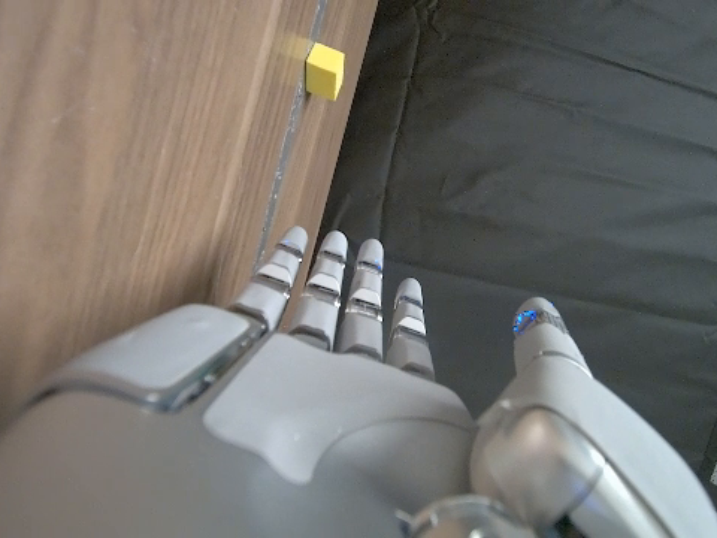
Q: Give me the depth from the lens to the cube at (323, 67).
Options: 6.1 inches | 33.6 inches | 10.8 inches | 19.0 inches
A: 10.8 inches
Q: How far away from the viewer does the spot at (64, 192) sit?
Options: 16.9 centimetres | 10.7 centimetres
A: 10.7 centimetres
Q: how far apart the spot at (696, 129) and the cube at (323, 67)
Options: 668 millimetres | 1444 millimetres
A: 668 millimetres
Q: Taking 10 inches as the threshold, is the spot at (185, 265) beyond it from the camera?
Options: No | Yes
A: No
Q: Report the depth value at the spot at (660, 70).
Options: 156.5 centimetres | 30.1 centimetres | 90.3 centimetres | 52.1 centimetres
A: 52.1 centimetres
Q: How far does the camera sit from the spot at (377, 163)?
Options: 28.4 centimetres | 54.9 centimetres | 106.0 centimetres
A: 54.9 centimetres
